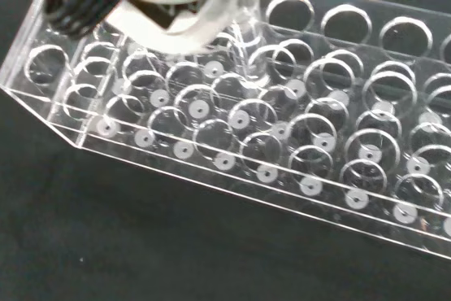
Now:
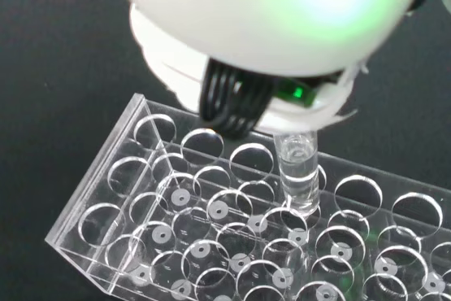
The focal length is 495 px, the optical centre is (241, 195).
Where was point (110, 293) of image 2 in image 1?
[80, 146]
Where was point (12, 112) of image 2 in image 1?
out of view
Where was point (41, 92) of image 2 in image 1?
out of view
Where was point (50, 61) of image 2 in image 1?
out of view
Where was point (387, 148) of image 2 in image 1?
out of view
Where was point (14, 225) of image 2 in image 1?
out of view
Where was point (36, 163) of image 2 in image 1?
out of view
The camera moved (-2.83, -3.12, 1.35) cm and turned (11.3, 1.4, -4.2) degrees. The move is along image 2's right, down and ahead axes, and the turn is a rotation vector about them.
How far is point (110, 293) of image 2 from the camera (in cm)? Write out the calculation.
Match in image 1: (80, 146)
Lens distortion: small
Corrected for the turn = (80, 146) rotated by (-11.3, -1.4, 4.2) degrees = (67, 232)
Disparity in y = 232 - 293 = -61 px
Pixels from centre = 232 - 195 = 37 px
Depth = (focal length * move down - pixels from centre * move ahead) / disparity = (495 * (-3.12) - 37 * 1.35) / (-61) = (-1544.4 - 49.95) / (-61) = -1594.35 / (-61) = 26.1 cm
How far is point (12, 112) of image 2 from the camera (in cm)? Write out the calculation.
Match in image 1: out of view, so can't triangulate
Depth by eye ≈ 32.7 cm
